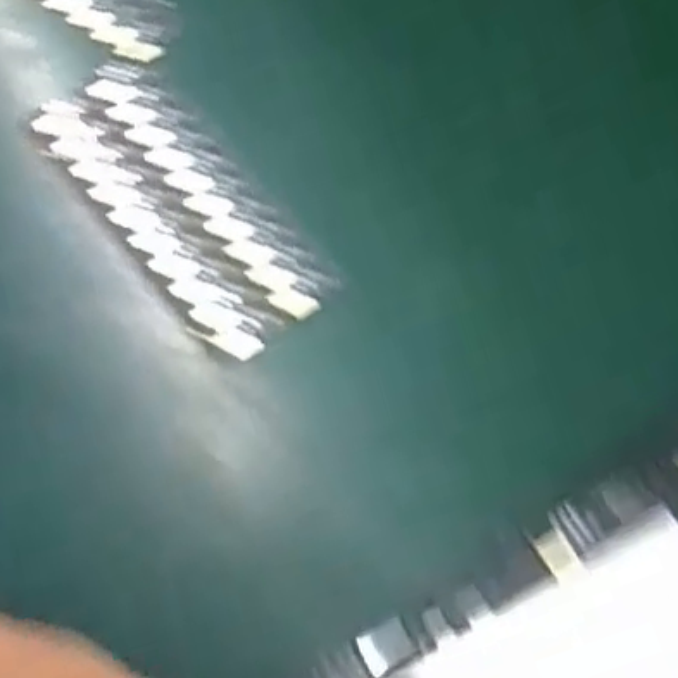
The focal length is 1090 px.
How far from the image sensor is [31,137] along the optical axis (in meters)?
0.338

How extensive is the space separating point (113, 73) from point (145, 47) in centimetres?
1.5

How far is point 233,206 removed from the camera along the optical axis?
324mm

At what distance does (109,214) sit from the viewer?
32.6 centimetres

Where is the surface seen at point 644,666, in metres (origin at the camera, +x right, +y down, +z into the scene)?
(0.070, 0.076, 0.253)

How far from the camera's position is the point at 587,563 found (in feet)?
0.859

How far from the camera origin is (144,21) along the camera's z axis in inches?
13.84

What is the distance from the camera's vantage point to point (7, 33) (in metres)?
0.352

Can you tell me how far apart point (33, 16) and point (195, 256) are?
0.351 ft

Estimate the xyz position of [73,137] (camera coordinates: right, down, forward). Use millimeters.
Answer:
(-82, -63, 335)

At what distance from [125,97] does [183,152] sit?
0.029m

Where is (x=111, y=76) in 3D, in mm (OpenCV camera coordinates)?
(-73, -84, 344)

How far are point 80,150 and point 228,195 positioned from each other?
1.94 inches

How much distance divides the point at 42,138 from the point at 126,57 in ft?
0.128

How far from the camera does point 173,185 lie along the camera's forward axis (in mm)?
329

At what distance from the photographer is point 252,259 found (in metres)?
0.319

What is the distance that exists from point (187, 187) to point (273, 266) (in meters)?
0.039

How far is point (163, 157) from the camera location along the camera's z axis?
0.331 m
